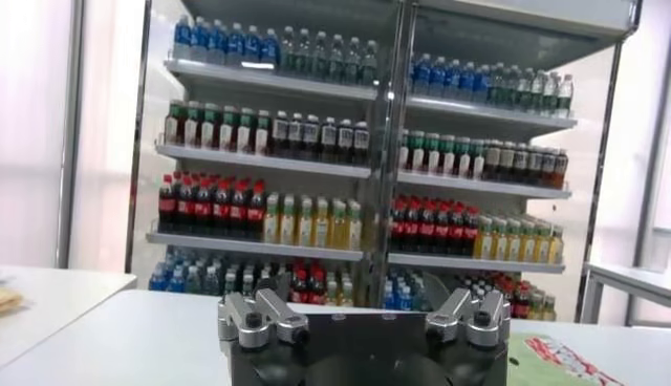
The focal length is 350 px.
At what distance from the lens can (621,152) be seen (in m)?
2.292

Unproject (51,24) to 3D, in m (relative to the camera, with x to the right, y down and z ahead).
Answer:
(-1.496, -0.916, 1.811)

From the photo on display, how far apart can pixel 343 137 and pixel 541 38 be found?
1.030m

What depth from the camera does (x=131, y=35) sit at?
6.659 feet

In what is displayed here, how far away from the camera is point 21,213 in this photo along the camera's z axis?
1.816 m

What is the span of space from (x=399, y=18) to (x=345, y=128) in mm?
488

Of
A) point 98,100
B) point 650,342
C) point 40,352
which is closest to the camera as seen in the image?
point 40,352

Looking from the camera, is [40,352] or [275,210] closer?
[40,352]

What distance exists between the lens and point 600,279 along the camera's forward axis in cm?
141.2

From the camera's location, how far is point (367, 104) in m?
1.610

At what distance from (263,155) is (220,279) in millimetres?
551

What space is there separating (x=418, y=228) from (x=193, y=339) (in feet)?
3.954

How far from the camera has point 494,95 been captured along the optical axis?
162.2 cm

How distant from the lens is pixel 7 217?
178.0 centimetres

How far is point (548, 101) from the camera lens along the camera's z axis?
1648 mm

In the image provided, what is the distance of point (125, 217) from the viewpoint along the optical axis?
2.112m

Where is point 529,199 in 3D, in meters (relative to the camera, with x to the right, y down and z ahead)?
(1.072, 0.006, 1.896)

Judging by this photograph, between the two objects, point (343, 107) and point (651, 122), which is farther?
point (651, 122)

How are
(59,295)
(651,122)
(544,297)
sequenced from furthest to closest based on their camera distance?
(651,122) → (544,297) → (59,295)

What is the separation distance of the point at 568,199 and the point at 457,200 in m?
0.512

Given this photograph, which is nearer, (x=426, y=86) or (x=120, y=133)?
(x=426, y=86)

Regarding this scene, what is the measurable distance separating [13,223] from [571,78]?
2.928 metres

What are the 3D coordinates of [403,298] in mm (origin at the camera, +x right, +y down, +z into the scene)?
(297, 437, 1519)
